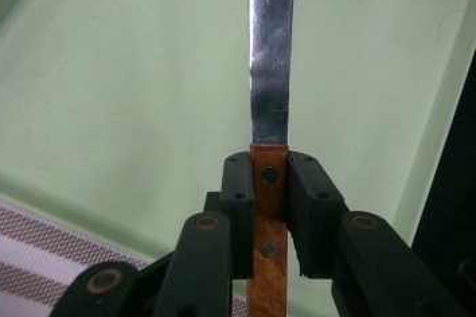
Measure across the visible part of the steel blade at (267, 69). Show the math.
True size ≈ 1.2 cm
Opposite edges: (250, 69), (289, 69)
Size in pixels = 289 - 250 = 39 px
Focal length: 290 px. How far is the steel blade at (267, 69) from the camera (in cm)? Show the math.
Depth = focal length × true size / size in pixels = 290 × 1.2 / 39 = 8.9 cm
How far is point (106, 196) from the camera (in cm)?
15.2
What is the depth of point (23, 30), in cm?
14.8
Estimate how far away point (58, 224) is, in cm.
14.5
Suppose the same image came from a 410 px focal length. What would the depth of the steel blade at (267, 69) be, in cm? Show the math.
Depth = focal length × true size / size in pixels = 410 × 1.2 / 39 = 12.6 cm
